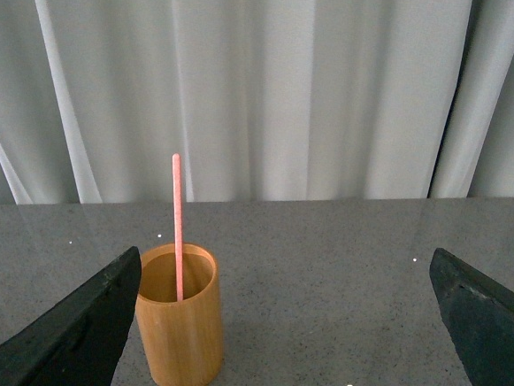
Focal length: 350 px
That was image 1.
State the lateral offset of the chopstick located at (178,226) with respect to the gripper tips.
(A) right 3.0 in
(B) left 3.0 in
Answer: B
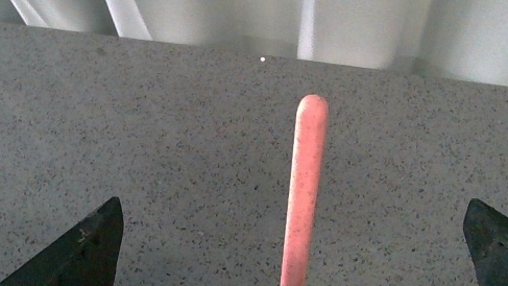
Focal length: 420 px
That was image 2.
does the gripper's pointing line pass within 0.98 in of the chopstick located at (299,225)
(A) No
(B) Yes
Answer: B
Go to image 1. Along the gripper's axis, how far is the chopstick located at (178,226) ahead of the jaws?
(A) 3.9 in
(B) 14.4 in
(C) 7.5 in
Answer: C
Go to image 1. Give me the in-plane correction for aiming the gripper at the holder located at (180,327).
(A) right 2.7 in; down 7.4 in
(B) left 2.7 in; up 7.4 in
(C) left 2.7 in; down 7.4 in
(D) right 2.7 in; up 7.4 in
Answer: C
